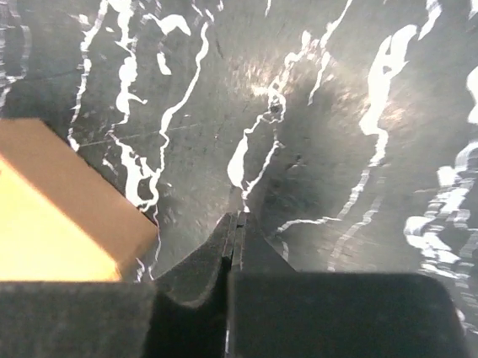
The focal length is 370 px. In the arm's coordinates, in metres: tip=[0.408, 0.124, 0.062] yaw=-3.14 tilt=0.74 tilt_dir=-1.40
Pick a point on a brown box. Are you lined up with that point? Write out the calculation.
Brown box: pixel (13, 215)
Spot straight below the gripper: (254, 197)
Offset right in the image ≈ -0.137 m
Offset up in the image ≈ -0.011 m
Image right, in the arm's axes = (cos(yaw), sin(yaw)) = (cos(-3.14), sin(-3.14)) = (-1.000, -0.002)
Image up, in the arm's axes = (-sin(yaw), cos(yaw)) = (0.002, -1.000)
Move = offset right × image right + offset up × image up = -0.137 × (-1.000, -0.002) + (-0.011) × (0.002, -1.000) = (0.137, 0.011) m
Target = tip + move = (0.408, 0.124) + (0.137, 0.011) = (0.545, 0.135) m
Distance to move = √(0.137² + 0.011²) = 0.137 m
Lined up (within 0.02 m)? 0.137 ≥ 0.02, so no
